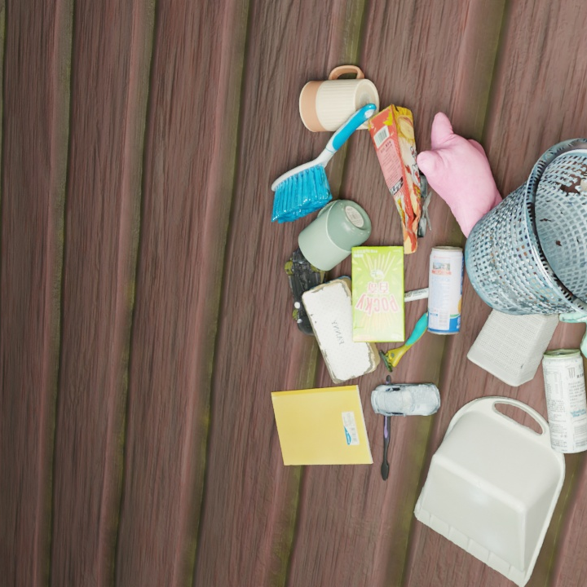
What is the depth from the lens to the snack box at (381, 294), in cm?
122.4
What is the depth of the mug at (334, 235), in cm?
126.9
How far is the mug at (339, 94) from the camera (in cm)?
122.8
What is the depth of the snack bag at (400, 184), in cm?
115.2
